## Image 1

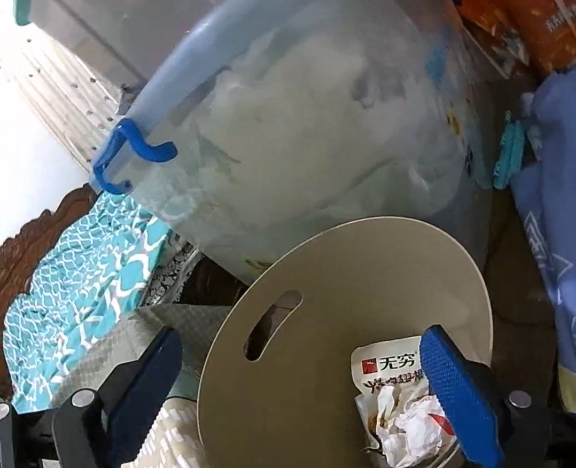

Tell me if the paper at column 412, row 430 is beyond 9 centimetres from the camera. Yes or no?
yes
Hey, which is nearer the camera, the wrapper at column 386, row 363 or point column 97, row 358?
wrapper at column 386, row 363
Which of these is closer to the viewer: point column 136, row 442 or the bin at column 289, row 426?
point column 136, row 442
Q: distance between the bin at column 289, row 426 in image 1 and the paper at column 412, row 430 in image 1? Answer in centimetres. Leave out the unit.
10.6
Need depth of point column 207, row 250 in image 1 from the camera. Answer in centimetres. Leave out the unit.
47.8
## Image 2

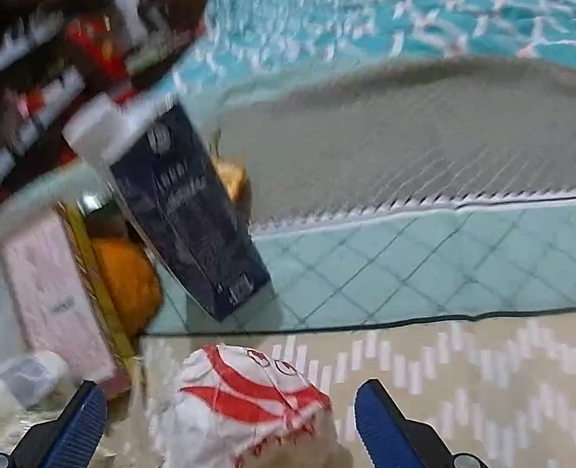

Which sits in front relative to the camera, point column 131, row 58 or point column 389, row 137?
point column 389, row 137
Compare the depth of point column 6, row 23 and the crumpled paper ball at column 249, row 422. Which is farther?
point column 6, row 23
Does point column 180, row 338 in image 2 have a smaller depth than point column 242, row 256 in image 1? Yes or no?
yes
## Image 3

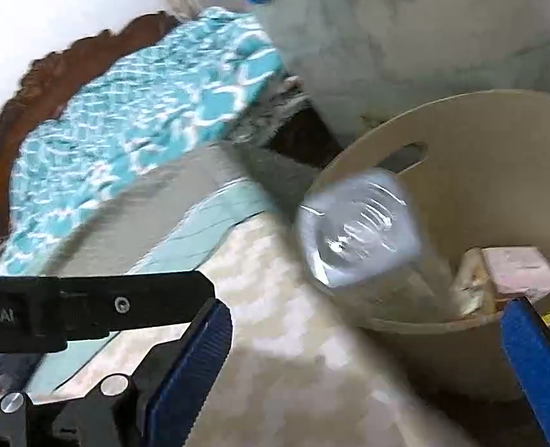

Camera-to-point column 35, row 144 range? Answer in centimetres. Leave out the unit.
186.5
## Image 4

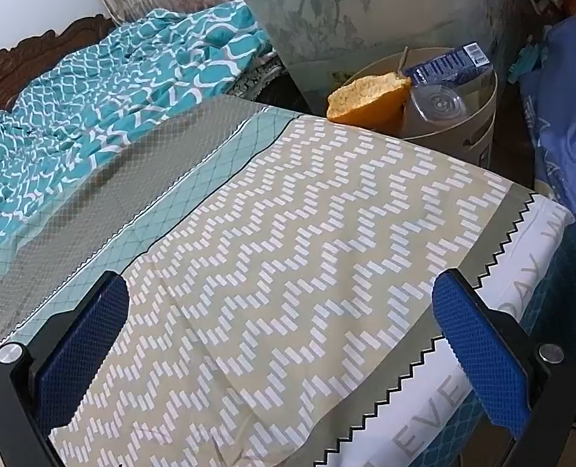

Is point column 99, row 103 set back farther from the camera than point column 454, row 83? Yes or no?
yes
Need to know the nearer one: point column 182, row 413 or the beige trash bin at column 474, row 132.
point column 182, row 413
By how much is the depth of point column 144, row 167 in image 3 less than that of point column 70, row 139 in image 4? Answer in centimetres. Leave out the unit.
45.8
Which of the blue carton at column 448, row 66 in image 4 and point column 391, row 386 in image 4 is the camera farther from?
blue carton at column 448, row 66 in image 4
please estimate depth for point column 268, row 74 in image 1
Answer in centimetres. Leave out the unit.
18.4
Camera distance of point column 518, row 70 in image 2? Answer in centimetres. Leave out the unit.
31.8
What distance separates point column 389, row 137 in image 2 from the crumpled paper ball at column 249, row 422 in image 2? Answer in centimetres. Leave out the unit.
26.4
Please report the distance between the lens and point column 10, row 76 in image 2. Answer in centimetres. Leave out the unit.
134.3
